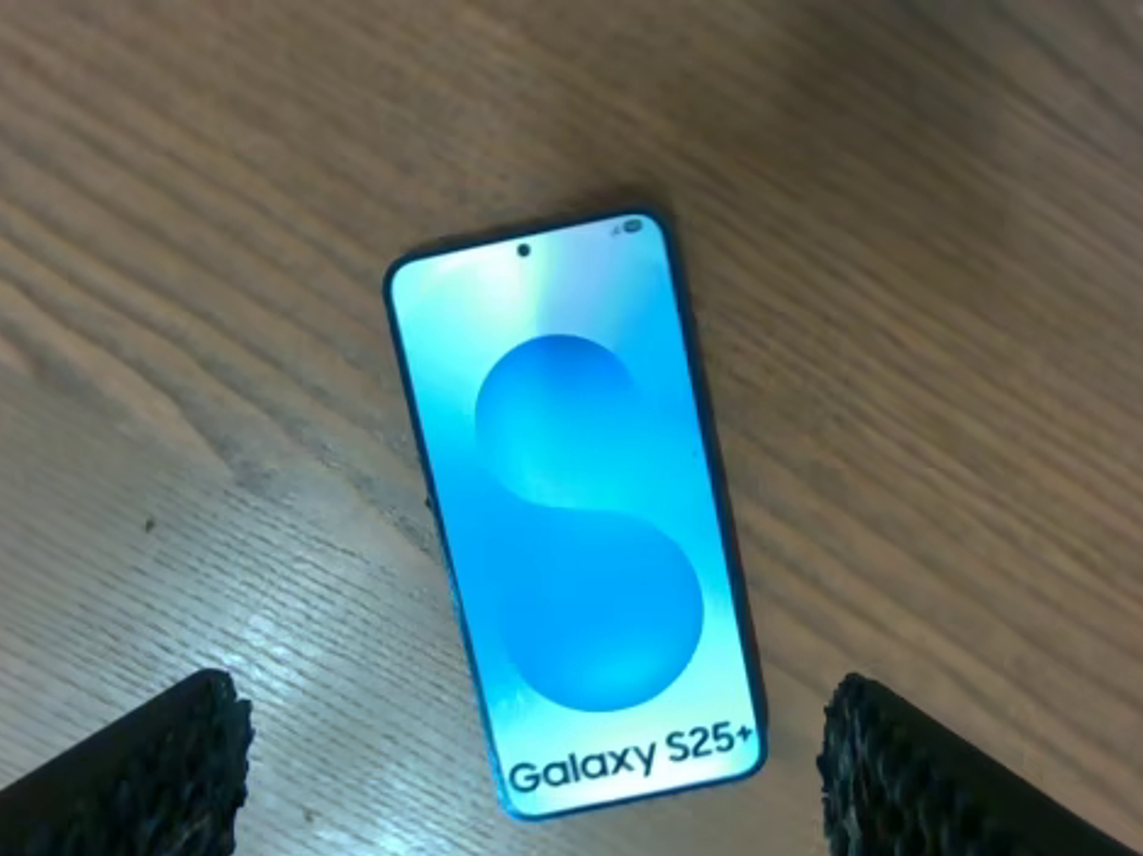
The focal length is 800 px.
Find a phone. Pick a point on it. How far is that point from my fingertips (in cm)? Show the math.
Where the fingertips would meet: pixel (534, 720), depth ≈ 9.5 cm
Phone: pixel (539, 313), depth ≈ 20.4 cm
Forward = object depth - fingertip depth = 20.4 - 9.5 = 10.9 cm
Right of the fingertips ≈ 0.0 cm
Down from the fingertips ≈ -6.6 cm
Distance = √(forward² + right² + down²) = √(10.9² + 0.0² + (-6.6)²) = 12.7 cm
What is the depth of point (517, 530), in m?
0.210
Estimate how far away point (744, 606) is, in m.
0.218
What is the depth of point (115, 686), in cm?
22.0
